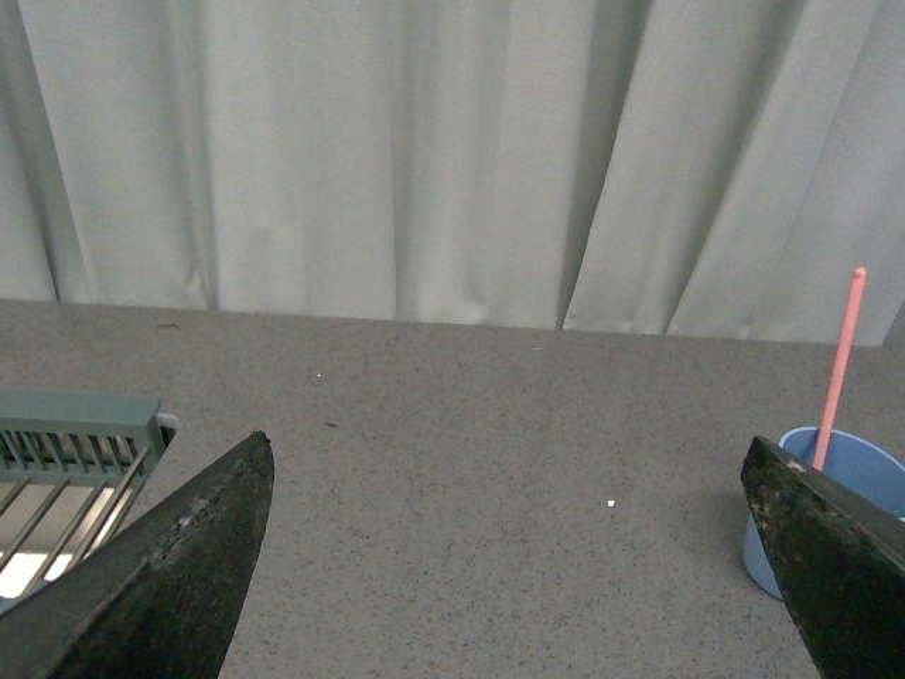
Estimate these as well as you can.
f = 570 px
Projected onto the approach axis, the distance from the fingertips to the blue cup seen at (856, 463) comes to 20.7 cm.
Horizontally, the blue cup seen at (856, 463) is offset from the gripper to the right.
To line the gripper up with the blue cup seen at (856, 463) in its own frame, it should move 26.2 cm right and 18.8 cm down.
